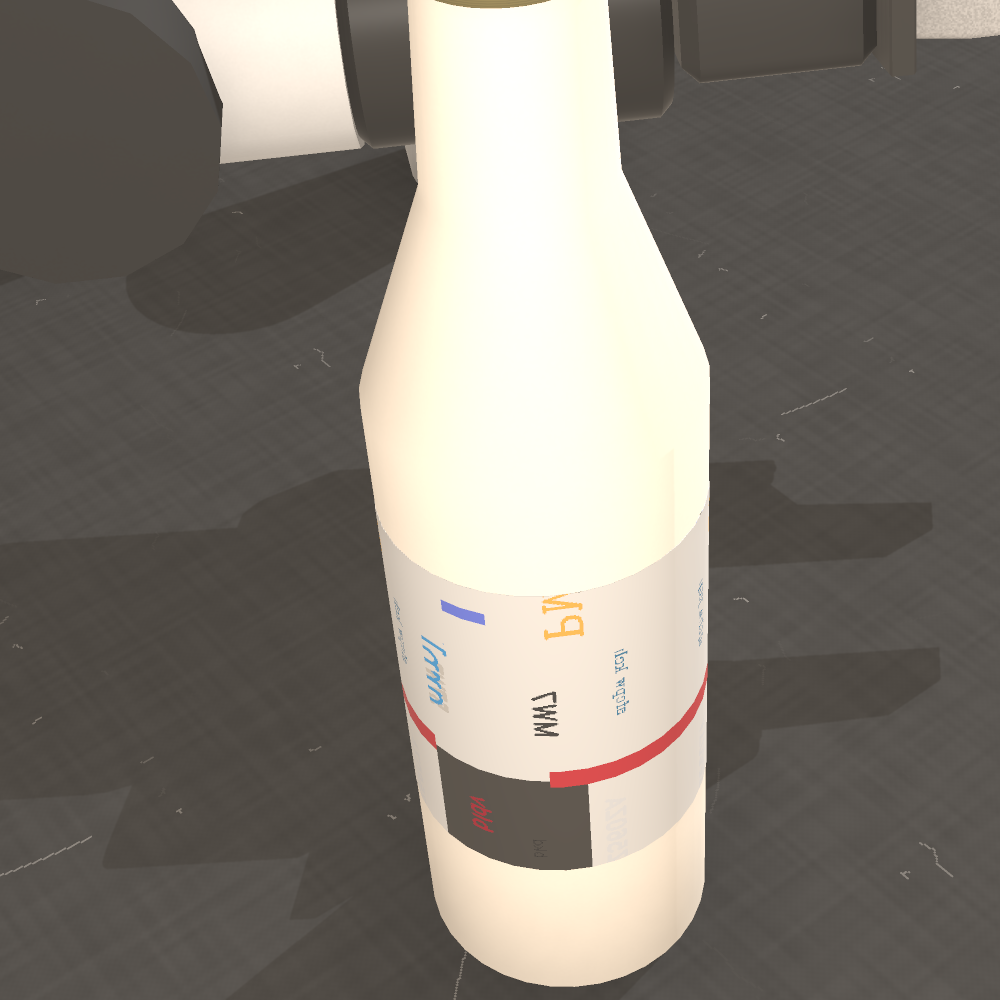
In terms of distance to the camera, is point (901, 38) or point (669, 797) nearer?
point (669, 797)

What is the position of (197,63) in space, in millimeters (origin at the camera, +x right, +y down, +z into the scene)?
(-70, -101, 426)

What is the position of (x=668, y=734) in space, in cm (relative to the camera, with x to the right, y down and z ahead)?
(3.1, 4.4, 34.4)

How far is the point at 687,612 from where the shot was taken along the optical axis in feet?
1.080

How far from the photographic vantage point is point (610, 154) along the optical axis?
0.911 ft

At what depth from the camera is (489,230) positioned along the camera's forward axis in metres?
0.277

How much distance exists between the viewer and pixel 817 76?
0.656 m

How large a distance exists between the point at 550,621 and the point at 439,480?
3.4cm

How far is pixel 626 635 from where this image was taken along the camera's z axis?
31.9cm

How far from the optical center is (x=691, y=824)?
37.2 cm

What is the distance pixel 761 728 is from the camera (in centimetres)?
43.3

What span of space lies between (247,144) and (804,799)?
206mm

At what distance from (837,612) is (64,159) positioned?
21.7 centimetres

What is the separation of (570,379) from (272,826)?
17.6 centimetres

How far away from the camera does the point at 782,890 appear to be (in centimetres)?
39.8

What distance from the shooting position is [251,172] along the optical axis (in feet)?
2.079

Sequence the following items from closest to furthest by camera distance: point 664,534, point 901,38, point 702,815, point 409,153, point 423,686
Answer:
1. point 664,534
2. point 423,686
3. point 702,815
4. point 901,38
5. point 409,153

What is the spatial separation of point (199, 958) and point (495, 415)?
0.168 meters

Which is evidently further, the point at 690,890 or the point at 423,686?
the point at 690,890

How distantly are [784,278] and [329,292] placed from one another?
0.141 metres

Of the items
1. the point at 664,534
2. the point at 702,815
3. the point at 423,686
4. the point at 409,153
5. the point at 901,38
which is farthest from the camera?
the point at 409,153

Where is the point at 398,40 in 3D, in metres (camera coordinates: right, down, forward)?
(-0.024, -0.108, 0.432)

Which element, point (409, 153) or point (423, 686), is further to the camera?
point (409, 153)
